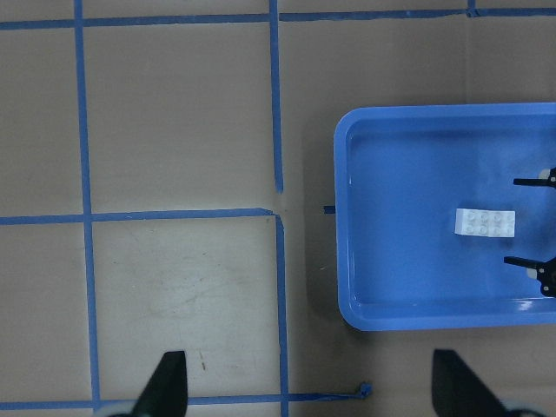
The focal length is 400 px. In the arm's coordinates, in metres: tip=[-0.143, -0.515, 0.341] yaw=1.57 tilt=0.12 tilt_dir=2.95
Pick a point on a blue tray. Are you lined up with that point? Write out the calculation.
Blue tray: at (412, 164)
Spot straight below the gripper: (286, 256)
Error right in the picture ≈ 0.159 m
Error up in the picture ≈ 0.112 m
Picture right, in the arm's axes = (cos(yaw), sin(yaw)) = (cos(1.57), sin(1.57)) = (0.001, 1.000)
Picture up, in the arm's axes = (-sin(yaw), cos(yaw)) = (-1.000, 0.001)
Move = error right × picture right + error up × picture up = 0.159 × (0.001, 1.000) + 0.112 × (-1.000, 0.001) = (-0.112, 0.159) m
Target = tip + move = (-0.143, -0.515) + (-0.112, 0.159) = (-0.255, -0.356) m
Distance to move = √((-0.112)² + 0.159²) = 0.194 m
Lined up (within 0.02 m)? 0.194 ≥ 0.02, so no
